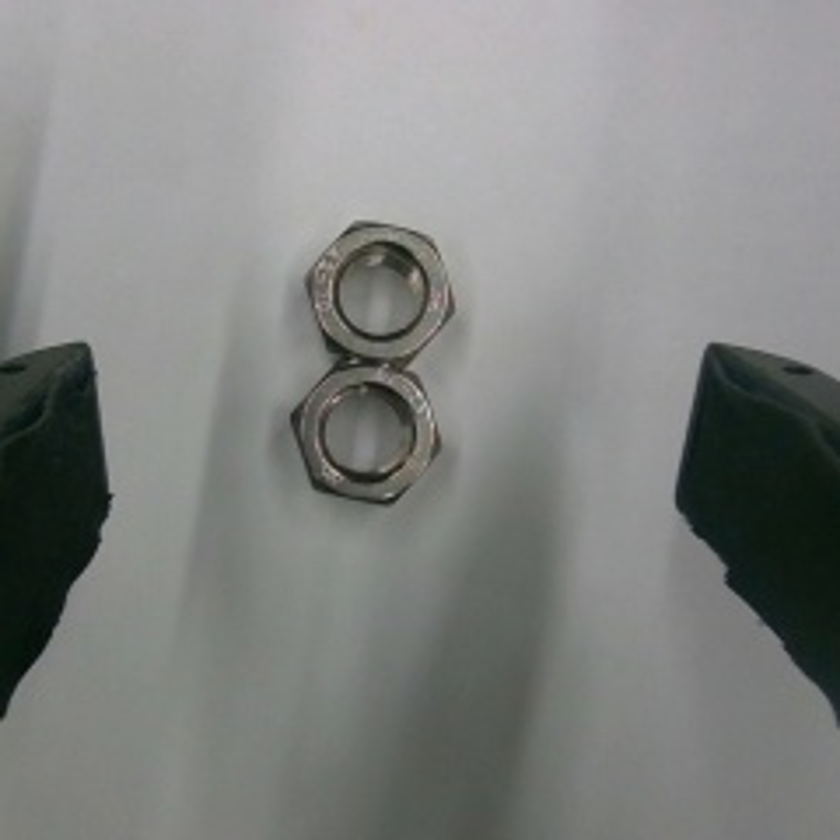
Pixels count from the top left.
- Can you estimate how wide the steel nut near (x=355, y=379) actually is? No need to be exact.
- Close to 2 cm.
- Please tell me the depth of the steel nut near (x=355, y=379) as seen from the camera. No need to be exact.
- I'd estimate 12 cm.
